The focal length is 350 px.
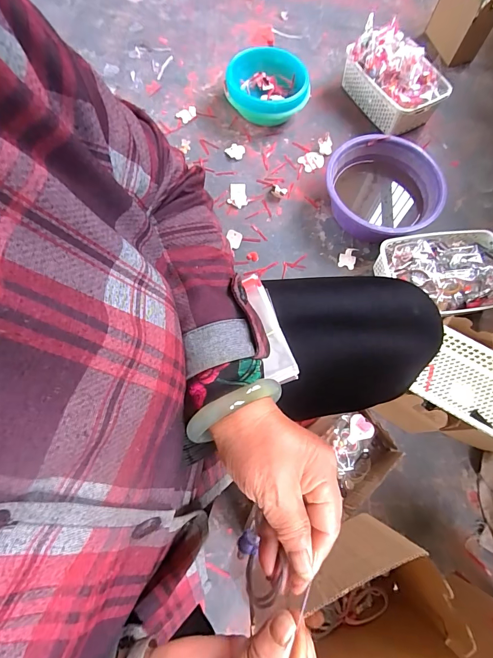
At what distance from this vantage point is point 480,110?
99.8 centimetres

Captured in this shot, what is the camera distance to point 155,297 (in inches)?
8.45

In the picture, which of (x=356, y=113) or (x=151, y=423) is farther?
(x=356, y=113)

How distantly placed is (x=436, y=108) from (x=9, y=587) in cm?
130.9

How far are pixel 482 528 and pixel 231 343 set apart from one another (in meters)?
0.771

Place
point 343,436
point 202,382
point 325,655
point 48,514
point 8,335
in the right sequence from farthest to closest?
point 343,436 > point 325,655 > point 202,382 > point 48,514 > point 8,335

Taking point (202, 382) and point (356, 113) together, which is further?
point (356, 113)

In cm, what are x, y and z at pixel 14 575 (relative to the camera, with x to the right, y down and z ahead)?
(-9.5, 10.2, 15.0)

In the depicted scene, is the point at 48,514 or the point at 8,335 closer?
the point at 8,335

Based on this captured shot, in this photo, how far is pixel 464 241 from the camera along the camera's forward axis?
2.594 feet

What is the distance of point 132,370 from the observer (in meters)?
0.185

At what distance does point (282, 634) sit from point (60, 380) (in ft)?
0.637

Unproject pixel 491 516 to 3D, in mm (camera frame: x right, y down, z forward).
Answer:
(500, 380, 701)

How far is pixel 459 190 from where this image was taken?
3.072 ft

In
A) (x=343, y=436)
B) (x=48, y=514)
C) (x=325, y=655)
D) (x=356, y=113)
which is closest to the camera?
(x=48, y=514)

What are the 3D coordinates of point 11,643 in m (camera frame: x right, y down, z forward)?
(-0.101, 0.136, 0.159)

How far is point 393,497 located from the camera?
2.334 ft

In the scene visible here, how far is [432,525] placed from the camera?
2.318 feet

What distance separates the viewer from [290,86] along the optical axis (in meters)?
0.975

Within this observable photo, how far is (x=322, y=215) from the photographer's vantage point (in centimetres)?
91.4

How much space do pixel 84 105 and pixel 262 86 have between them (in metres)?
1.028

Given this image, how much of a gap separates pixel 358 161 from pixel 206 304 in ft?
2.779

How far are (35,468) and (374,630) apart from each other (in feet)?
1.635
